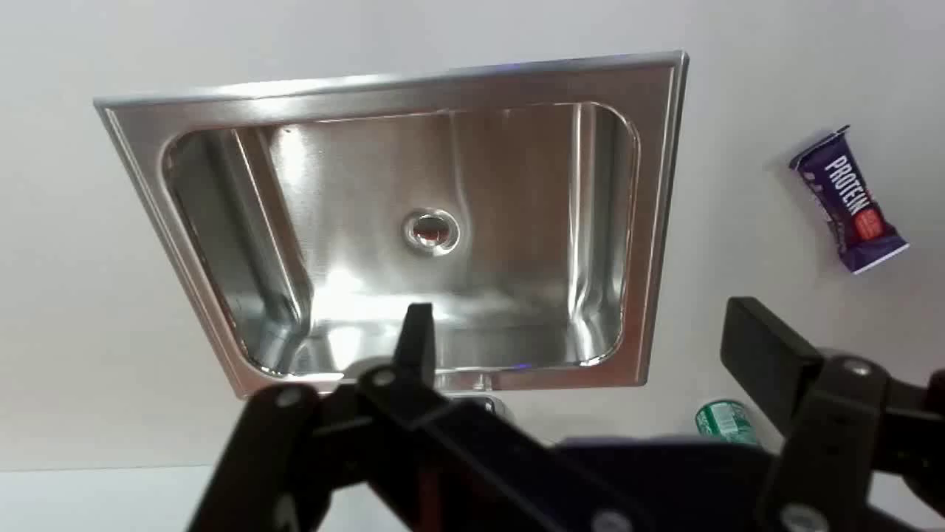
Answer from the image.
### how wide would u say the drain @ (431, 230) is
about 6.6 centimeters

